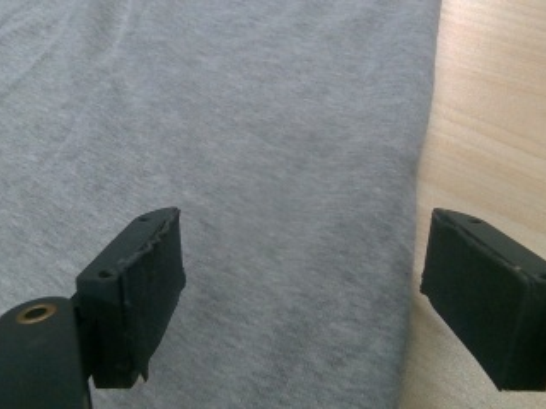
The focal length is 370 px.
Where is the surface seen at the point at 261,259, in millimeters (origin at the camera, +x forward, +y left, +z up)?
(120, 4, -18)

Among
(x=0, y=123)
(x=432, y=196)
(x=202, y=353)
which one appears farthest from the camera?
(x=0, y=123)

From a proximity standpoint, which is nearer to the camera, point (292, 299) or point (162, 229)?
point (162, 229)

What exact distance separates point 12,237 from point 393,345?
132 millimetres

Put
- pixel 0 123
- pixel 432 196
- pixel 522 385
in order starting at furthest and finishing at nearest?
pixel 0 123
pixel 432 196
pixel 522 385

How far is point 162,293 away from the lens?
0.079 m

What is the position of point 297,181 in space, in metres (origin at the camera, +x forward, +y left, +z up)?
(0.132, -0.009, 0.008)

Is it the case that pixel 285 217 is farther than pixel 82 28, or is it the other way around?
pixel 82 28

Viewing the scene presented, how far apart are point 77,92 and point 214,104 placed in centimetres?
6.3

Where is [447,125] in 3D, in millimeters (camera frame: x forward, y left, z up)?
(146, -69, 31)

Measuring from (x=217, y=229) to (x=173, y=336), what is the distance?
0.037 metres

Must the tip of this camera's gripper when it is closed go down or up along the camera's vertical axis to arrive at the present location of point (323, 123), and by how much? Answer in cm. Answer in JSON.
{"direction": "up", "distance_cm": 3.8}

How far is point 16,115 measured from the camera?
15.8 cm

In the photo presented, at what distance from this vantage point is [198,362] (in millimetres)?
107

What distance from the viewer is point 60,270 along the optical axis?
0.404 ft

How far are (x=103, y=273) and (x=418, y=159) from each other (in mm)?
112

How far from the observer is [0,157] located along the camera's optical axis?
0.147 meters

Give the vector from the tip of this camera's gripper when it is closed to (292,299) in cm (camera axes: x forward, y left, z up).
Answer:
(0.1, 0.2, -2.2)

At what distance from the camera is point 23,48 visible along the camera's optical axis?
180mm

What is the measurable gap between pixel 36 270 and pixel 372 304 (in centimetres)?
11.0

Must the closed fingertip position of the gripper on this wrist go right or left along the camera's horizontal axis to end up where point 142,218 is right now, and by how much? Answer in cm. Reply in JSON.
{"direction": "left", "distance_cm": 3.8}

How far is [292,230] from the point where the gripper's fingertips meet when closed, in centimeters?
1.1

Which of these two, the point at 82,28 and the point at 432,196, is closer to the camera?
the point at 432,196

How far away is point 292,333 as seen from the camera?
0.109 metres

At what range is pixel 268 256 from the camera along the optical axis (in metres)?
0.120

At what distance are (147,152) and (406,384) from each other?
0.119 m

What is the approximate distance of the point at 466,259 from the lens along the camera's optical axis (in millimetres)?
77
